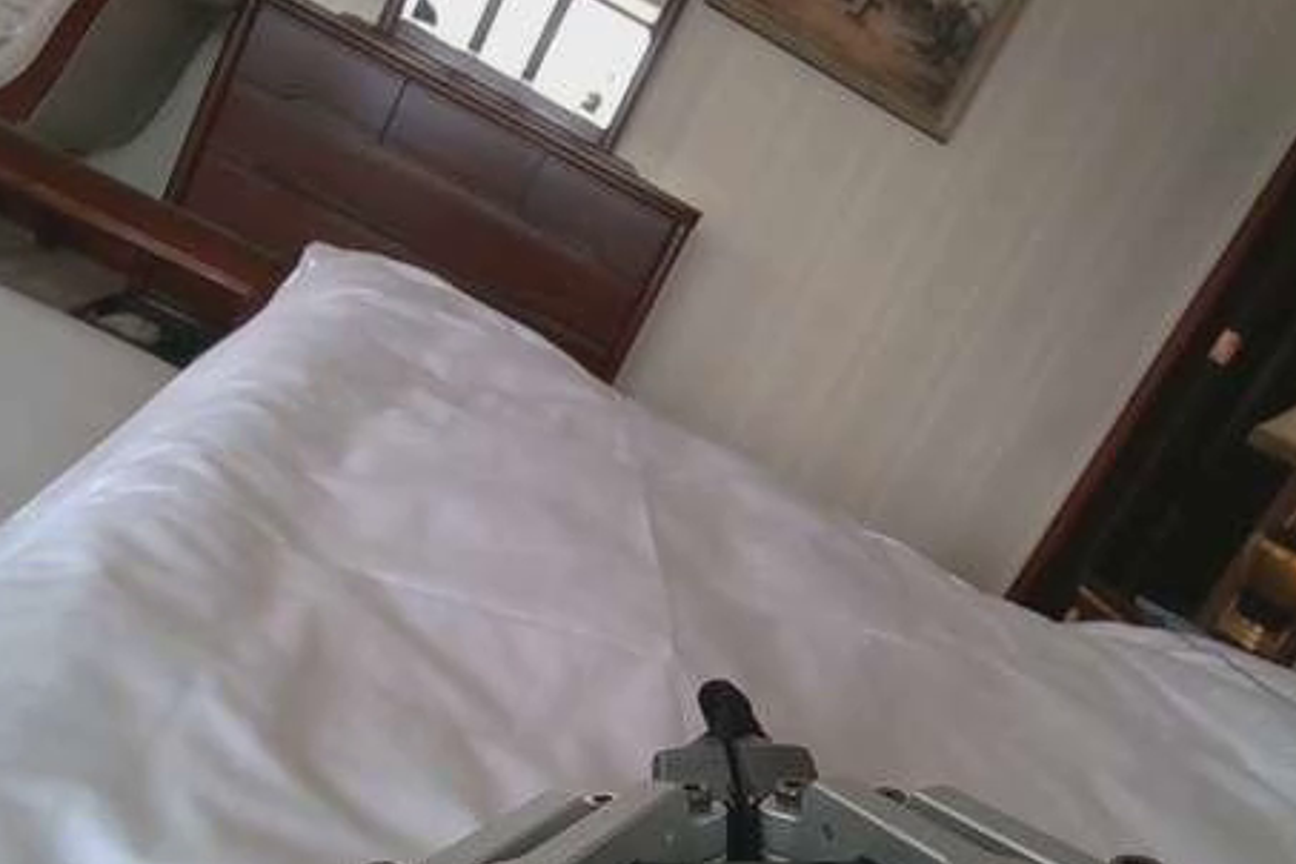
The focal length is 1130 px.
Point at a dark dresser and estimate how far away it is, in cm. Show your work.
Location: (336, 135)
Edge pixels: (210, 86), (646, 314)
Apparent size = sqrt((646 - 210)^2 + (314 - 86)^2) = 492 px
True size ≈ 114.5 cm
Distance from the camera = focal length * true size / apparent size = 1130 * 114.5 / 492 = 263.0 cm
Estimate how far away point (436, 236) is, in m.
2.741
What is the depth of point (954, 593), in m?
1.381
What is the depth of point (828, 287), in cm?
339.5
